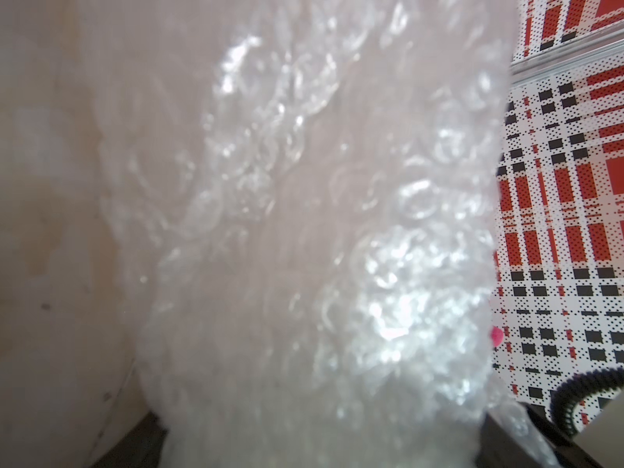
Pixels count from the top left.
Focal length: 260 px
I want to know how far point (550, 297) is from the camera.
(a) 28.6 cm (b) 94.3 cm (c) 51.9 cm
(c) 51.9 cm
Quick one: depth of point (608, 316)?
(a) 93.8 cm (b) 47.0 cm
(b) 47.0 cm
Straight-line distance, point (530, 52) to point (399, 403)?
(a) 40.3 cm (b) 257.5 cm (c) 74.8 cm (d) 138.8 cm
(c) 74.8 cm
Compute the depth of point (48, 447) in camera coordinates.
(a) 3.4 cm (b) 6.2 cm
(b) 6.2 cm
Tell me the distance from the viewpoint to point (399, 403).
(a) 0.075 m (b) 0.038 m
(a) 0.075 m
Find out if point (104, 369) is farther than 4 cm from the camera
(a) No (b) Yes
(b) Yes
